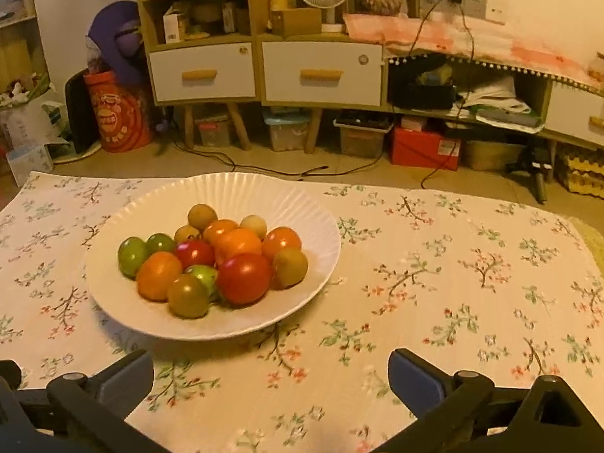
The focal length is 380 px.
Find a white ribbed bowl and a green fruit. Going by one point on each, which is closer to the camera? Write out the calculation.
White ribbed bowl: at (235, 195), depth ≈ 36.9 cm
Green fruit: at (133, 250), depth ≈ 28.8 cm
Comparison: 28.8 < 36.9
Closer to the camera: green fruit
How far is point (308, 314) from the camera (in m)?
0.29
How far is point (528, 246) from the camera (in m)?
0.32
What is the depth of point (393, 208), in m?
0.38
